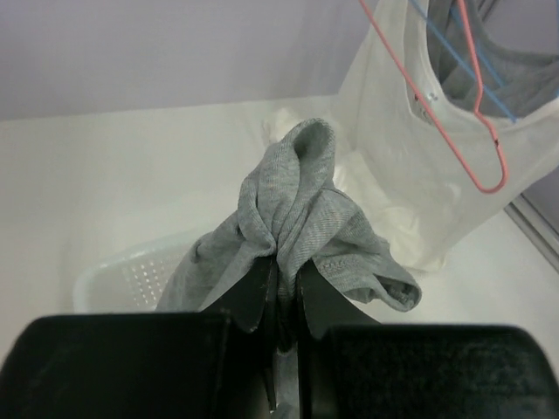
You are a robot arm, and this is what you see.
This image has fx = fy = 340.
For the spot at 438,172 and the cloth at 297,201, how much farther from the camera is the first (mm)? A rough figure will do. 349 mm.
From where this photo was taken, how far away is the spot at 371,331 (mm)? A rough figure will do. 33 mm.
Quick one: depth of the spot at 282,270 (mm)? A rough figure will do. 113 mm.
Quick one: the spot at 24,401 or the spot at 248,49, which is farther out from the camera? The spot at 248,49.
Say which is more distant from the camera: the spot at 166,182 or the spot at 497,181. The spot at 166,182.
